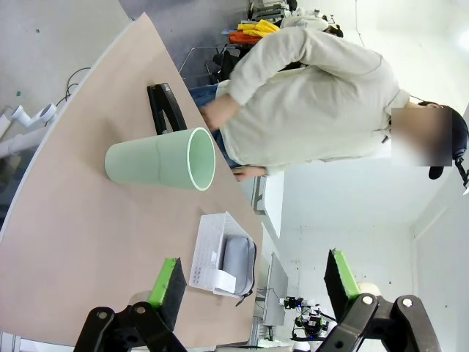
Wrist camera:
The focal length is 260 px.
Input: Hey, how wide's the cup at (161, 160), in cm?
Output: 7.2 centimetres
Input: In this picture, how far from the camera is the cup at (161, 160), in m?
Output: 0.335 metres
